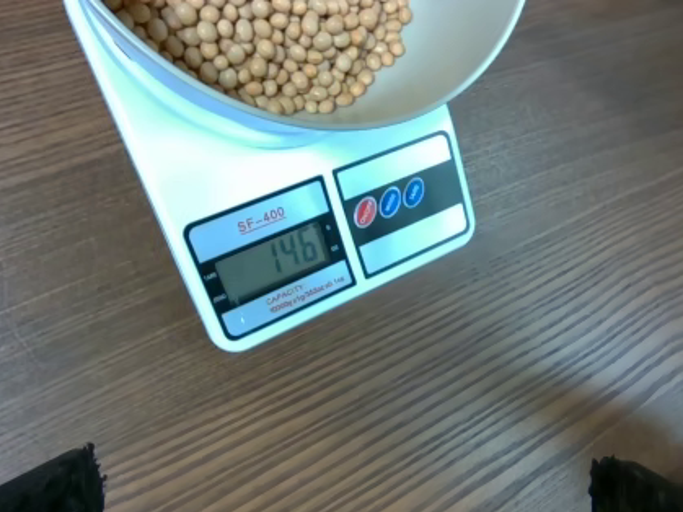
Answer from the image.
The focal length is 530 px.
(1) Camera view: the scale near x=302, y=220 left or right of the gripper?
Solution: left
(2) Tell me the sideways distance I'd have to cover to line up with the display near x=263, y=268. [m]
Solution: left 0.043 meters
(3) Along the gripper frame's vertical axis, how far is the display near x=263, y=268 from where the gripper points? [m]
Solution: down 0.022 meters
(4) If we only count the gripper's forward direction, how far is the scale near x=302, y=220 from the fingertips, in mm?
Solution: 163 millimeters
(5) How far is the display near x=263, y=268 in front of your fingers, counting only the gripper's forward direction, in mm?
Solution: 149 millimeters
